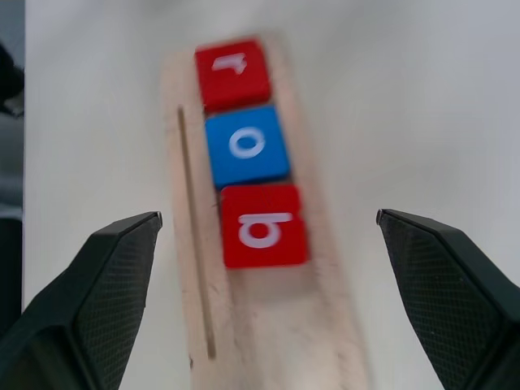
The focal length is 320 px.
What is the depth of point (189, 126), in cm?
13.3
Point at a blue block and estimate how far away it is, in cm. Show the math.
Position in the image: (246, 145)
Edges: (208, 153), (283, 140)
Apparent span = √((283 − 208)² + (153 − 140)²) = 76 px
Physical span ≈ 3.0 cm
Distance from the camera = focal length × physical span / apparent span = 320 × 3.0 / 76 = 12.6 cm
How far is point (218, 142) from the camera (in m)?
0.128
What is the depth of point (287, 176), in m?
0.125
